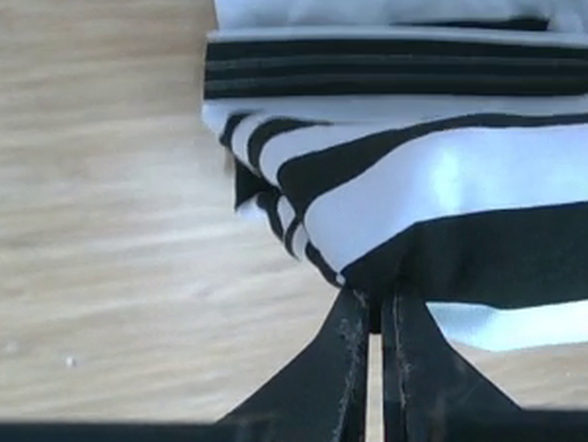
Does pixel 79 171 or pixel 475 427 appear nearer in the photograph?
pixel 475 427

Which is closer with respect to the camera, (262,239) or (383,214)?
(383,214)

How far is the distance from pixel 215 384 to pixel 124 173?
0.091 metres

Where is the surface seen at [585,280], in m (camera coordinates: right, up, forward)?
(0.058, -0.012, 0.147)

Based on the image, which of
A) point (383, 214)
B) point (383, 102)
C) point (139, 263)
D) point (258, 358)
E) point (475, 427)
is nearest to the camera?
point (475, 427)

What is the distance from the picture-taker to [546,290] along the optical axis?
0.146m

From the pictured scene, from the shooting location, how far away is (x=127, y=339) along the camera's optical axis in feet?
0.959

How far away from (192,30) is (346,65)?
52mm

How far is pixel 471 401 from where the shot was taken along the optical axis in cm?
8.4

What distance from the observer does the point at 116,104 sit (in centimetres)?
26.1

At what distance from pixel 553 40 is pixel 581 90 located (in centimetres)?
2.2

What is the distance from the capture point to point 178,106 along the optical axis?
26.5cm

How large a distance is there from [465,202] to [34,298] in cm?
18.6

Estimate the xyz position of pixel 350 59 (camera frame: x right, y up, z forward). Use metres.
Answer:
(0.019, 0.054, 0.255)

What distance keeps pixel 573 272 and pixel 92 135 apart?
173 millimetres

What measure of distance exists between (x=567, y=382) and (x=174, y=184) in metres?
0.196

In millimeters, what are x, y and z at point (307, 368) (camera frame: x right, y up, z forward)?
(2, -18, 97)

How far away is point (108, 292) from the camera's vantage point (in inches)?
11.20

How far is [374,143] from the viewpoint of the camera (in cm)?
16.0

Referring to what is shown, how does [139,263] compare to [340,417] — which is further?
[139,263]

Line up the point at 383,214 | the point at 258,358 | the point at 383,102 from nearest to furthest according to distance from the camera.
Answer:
the point at 383,214
the point at 383,102
the point at 258,358

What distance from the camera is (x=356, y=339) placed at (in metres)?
0.108

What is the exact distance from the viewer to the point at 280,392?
91 mm
